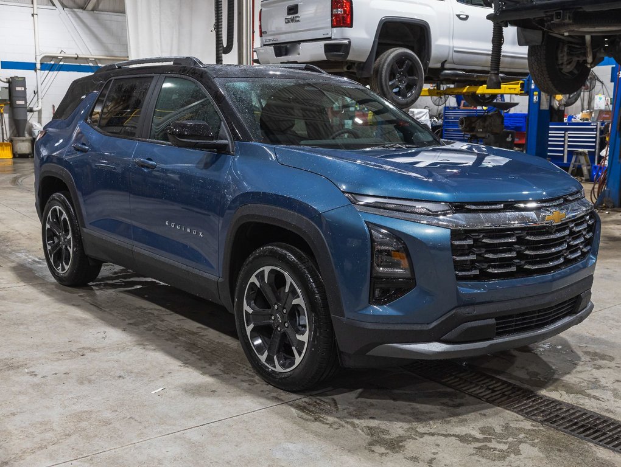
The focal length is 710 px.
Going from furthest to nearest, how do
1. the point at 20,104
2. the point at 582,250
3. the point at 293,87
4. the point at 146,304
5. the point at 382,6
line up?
1. the point at 20,104
2. the point at 382,6
3. the point at 146,304
4. the point at 293,87
5. the point at 582,250

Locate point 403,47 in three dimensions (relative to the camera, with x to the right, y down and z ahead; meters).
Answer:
(1.27, -2.54, 9.62)

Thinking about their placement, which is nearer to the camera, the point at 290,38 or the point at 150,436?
the point at 150,436

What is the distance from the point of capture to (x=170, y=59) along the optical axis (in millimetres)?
4516

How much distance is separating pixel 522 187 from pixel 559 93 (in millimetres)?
5008

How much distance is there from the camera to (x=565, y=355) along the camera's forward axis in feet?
13.8

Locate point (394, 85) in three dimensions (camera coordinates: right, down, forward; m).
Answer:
(1.11, -1.94, 9.26)

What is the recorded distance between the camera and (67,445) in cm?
294

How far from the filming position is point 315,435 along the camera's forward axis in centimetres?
307

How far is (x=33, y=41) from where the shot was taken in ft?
66.1

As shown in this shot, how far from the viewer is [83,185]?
497 centimetres

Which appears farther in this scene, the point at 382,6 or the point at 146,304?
the point at 382,6

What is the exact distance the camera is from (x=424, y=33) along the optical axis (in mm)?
9539

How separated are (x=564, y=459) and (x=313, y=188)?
1582 millimetres

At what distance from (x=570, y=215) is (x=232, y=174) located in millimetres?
1714

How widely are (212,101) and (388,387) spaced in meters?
1.87

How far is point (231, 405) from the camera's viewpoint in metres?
3.38

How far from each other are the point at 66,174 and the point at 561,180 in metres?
3.44

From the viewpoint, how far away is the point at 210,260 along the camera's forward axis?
12.7ft

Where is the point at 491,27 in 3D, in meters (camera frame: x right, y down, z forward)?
(2.61, -2.99, 10.22)

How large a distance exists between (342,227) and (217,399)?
3.57 feet

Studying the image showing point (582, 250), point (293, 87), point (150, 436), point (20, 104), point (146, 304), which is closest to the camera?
point (150, 436)

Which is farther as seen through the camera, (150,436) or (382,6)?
(382,6)
